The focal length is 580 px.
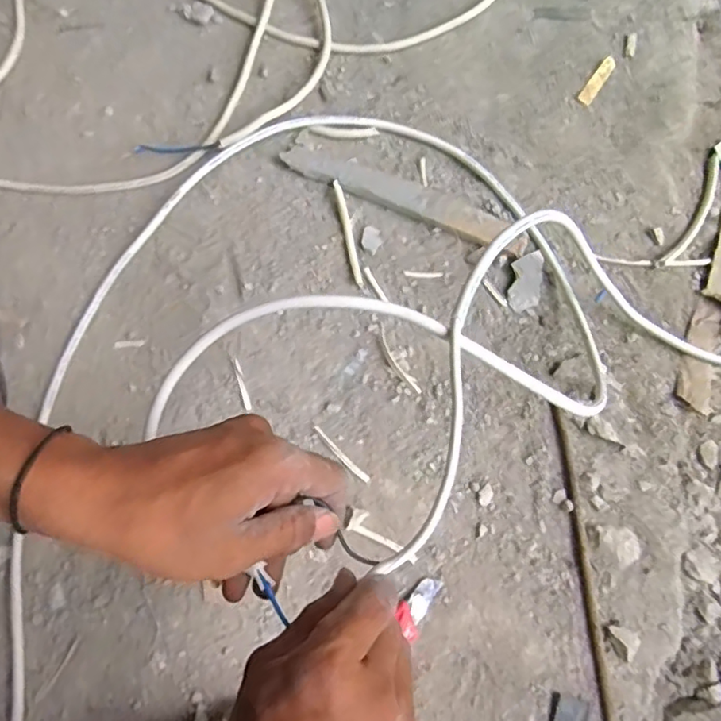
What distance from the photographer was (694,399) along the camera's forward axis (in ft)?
1.82

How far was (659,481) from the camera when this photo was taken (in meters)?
0.55

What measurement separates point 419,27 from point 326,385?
41.1cm

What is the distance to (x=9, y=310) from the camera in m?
0.57

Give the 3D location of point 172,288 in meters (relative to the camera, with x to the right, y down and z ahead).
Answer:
(-0.188, -0.072, 0.579)

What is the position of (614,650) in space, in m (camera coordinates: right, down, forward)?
(0.231, 0.263, 0.524)

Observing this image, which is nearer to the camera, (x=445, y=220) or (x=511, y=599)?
(x=511, y=599)

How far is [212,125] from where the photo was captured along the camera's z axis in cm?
60.8

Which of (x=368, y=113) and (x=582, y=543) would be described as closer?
(x=582, y=543)

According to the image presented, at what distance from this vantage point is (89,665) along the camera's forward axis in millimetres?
515

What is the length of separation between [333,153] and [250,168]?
0.292 feet

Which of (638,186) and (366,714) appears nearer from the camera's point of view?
(366,714)

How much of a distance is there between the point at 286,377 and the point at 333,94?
312 millimetres

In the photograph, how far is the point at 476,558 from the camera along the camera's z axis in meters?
0.54

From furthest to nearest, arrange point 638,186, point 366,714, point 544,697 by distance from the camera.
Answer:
point 638,186, point 544,697, point 366,714

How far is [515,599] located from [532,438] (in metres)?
0.15

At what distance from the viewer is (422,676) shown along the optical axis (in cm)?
52.3

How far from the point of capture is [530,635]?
525 millimetres

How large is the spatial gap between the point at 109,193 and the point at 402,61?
342 mm

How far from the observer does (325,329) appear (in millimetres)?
574

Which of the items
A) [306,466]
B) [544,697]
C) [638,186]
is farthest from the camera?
[638,186]

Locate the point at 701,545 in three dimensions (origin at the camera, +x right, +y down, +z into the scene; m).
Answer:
(0.327, 0.177, 0.554)

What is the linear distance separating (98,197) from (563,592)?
23.57 inches
